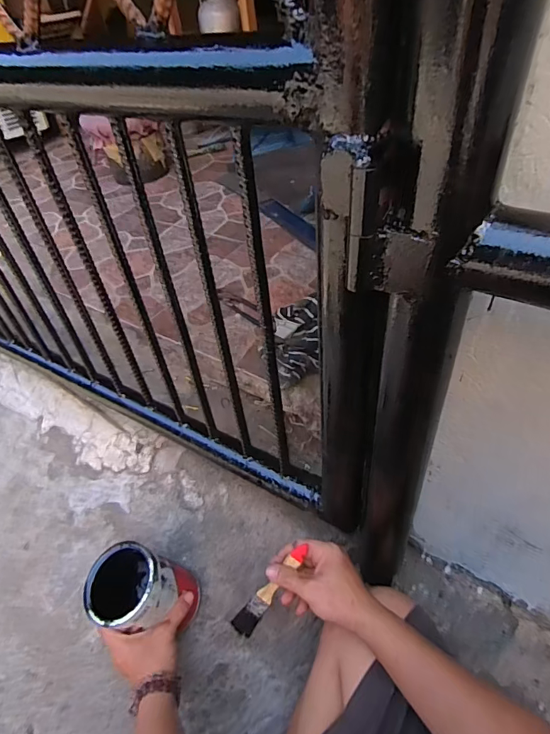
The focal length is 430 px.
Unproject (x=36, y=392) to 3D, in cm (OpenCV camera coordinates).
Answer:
(-52.4, 5.6, 93.8)

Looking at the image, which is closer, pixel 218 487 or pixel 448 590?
pixel 448 590

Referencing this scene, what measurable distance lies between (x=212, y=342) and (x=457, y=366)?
1.950 feet

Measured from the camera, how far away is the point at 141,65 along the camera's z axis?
0.271m

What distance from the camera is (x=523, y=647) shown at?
1.844 ft

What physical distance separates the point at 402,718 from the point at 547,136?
1.671ft

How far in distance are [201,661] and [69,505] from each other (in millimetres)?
372

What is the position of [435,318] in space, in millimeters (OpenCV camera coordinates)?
(102, -31, 270)

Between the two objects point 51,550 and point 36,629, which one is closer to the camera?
point 36,629

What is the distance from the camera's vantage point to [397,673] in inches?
16.35

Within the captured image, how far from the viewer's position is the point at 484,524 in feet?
1.717

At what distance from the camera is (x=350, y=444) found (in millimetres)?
414

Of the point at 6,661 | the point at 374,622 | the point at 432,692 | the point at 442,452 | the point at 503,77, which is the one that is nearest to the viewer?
the point at 503,77

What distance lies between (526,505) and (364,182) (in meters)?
0.420

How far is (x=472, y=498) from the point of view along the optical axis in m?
0.509

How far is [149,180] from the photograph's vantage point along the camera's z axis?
163.5 centimetres

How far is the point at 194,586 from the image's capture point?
64.0 cm

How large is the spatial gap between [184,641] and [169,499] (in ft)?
0.703

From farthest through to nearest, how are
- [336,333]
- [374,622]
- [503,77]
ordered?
[374,622] → [336,333] → [503,77]

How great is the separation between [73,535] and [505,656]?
2.268 ft

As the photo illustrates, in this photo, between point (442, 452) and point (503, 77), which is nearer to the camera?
point (503, 77)

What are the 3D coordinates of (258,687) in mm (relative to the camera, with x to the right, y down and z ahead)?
(-22, 438, 584)

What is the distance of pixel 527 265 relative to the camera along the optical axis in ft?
0.713
